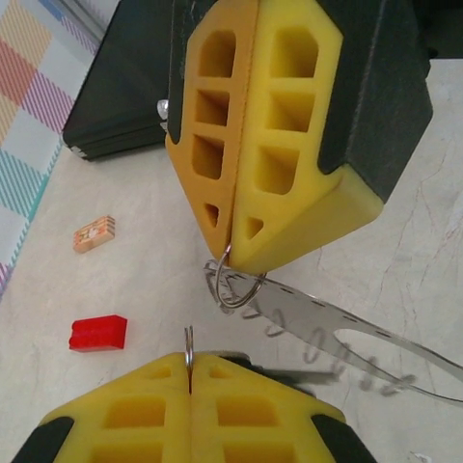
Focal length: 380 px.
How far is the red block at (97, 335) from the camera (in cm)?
40.4
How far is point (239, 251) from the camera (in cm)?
9.3
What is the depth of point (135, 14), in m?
0.578
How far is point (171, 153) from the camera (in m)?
0.105
